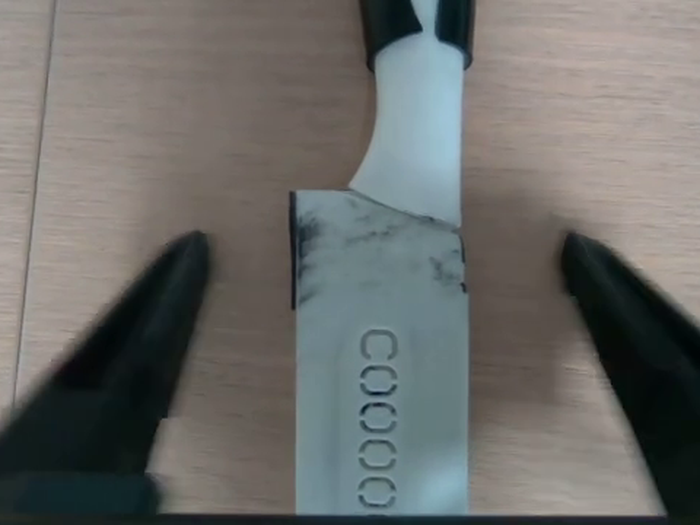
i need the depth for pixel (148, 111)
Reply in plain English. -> The camera sees pixel (148, 111) at a depth of 13.2 centimeters.
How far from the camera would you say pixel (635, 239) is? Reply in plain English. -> Pixel (635, 239) has a depth from the camera of 12.9 centimeters.
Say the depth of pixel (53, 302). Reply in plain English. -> The photo places pixel (53, 302) at a depth of 12.7 centimeters.
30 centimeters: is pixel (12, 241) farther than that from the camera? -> no
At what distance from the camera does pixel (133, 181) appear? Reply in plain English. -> Along the camera's viewing axis, pixel (133, 181) is 13.0 centimeters out.
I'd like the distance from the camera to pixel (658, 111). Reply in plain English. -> The camera sees pixel (658, 111) at a depth of 13.1 centimeters.
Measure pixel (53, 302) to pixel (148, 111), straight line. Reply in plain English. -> Pixel (53, 302) and pixel (148, 111) sit about 5.8 centimeters from each other.
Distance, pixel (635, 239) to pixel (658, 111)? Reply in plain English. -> The 3D distance between pixel (635, 239) and pixel (658, 111) comes to 3.7 centimeters.
